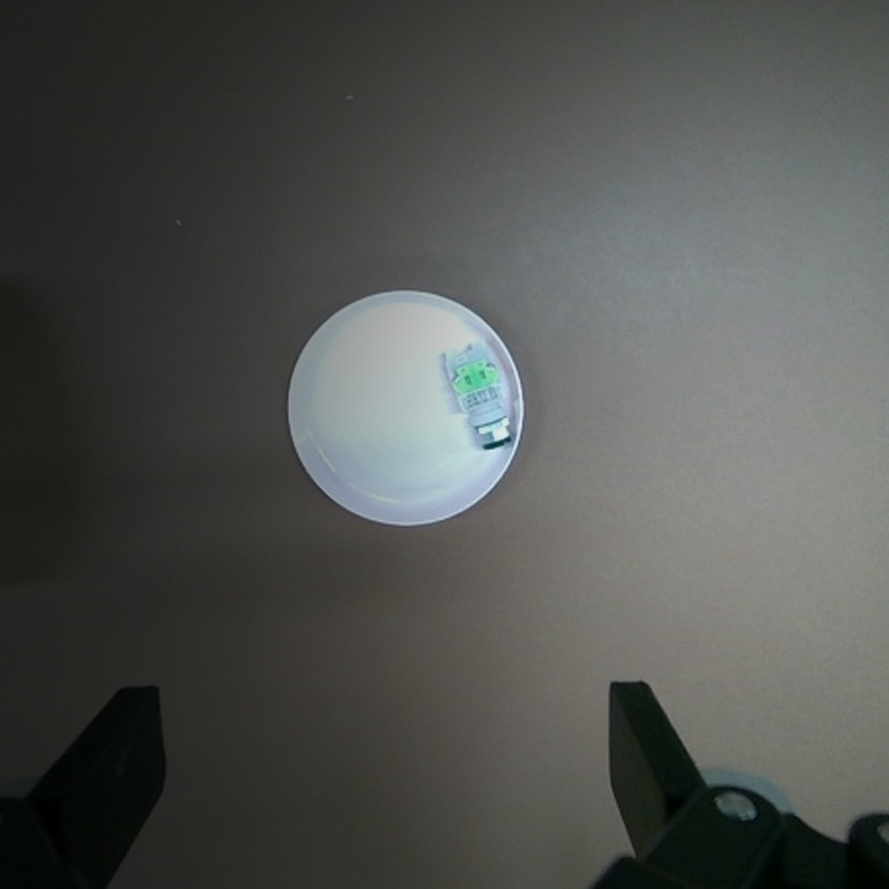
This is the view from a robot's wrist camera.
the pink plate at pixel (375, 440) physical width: 0.19 metres
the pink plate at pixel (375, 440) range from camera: 0.61 metres
